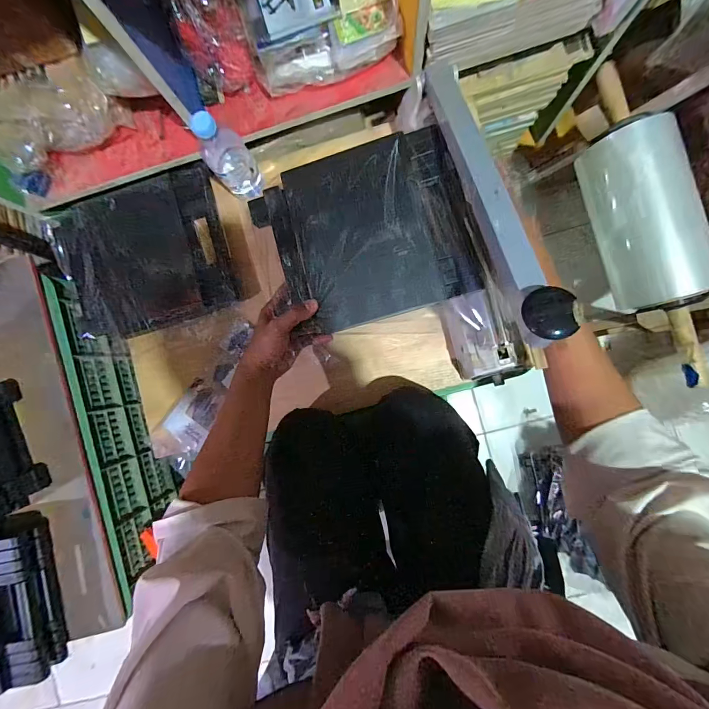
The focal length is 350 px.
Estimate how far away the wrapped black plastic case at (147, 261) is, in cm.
51.9
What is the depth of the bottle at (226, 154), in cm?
45.0
